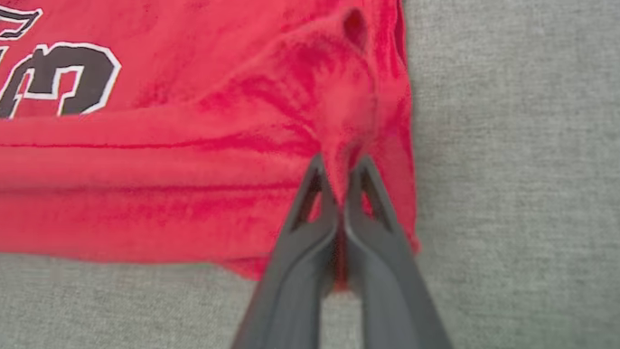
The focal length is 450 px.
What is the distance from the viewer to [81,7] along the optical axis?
24.4 centimetres

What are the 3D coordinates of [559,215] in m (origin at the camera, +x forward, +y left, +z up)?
(0.131, -0.077, -0.013)

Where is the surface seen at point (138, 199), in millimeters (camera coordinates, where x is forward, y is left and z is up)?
(178, 67, -9)

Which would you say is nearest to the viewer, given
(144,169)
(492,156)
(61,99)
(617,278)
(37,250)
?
(617,278)

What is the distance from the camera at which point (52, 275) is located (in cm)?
19.4

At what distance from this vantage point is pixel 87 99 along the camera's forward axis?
0.214 m

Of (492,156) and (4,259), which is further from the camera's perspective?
(4,259)

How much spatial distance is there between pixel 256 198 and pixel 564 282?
102mm

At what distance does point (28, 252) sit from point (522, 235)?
0.658 ft

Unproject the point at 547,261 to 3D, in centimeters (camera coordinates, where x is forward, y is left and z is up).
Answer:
(12.9, -7.1, -2.6)

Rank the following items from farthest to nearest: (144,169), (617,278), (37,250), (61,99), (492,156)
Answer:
(61,99) > (37,250) > (144,169) > (492,156) > (617,278)

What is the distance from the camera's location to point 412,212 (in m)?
0.144

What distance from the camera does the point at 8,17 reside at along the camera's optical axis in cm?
27.0

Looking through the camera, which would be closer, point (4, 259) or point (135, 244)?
point (135, 244)

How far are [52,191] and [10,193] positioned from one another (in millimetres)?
25

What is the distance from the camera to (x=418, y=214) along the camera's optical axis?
14.6 centimetres

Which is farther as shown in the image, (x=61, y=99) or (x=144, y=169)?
(x=61, y=99)

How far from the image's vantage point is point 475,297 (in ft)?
0.437

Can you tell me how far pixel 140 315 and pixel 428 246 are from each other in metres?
0.110

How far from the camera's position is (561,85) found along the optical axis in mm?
142

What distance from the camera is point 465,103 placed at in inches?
5.96

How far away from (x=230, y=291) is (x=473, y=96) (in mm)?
111

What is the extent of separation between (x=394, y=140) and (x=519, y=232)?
0.161 feet
